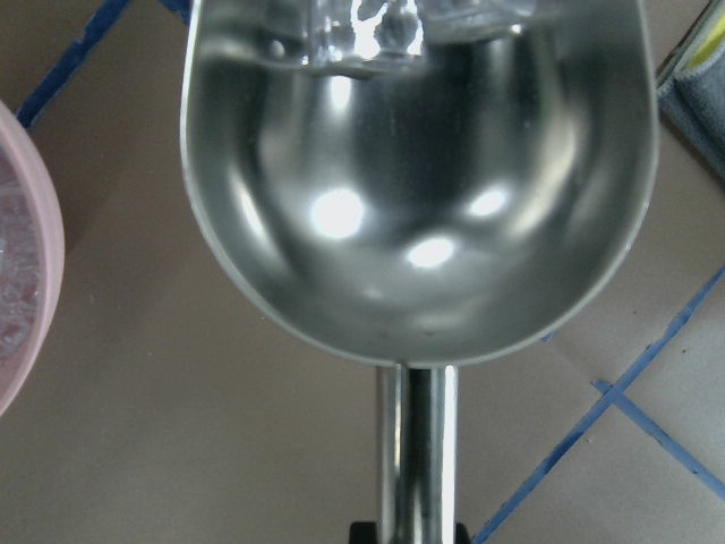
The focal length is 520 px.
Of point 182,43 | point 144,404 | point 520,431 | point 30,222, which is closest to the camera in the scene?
point 30,222

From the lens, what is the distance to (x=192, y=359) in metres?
0.312

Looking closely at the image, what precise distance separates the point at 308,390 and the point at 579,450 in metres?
0.207

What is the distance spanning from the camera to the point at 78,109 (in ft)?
0.886

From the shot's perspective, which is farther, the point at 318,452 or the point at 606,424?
the point at 606,424

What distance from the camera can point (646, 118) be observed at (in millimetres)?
135

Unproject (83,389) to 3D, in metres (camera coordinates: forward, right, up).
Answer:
(0.304, -0.163, -0.069)

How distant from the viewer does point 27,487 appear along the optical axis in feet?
1.022

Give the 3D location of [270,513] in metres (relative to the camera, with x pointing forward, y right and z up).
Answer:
(0.347, -0.062, -0.161)

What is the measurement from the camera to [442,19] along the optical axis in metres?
0.137

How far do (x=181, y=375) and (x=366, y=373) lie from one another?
0.113m

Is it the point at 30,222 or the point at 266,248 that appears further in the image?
the point at 30,222

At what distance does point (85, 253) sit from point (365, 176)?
213mm

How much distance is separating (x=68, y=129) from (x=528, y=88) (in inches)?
9.34

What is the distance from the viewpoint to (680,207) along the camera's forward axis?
0.351m

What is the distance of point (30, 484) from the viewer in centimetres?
31.1

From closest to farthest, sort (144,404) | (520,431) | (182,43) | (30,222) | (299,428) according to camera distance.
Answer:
(30,222) → (182,43) → (144,404) → (299,428) → (520,431)

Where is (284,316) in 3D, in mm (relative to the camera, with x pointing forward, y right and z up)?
(117, -18, -10)

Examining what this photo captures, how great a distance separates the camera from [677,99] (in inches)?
12.65

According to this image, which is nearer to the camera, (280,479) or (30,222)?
(30,222)

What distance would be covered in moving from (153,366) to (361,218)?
0.732 feet

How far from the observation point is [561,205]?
0.138 m
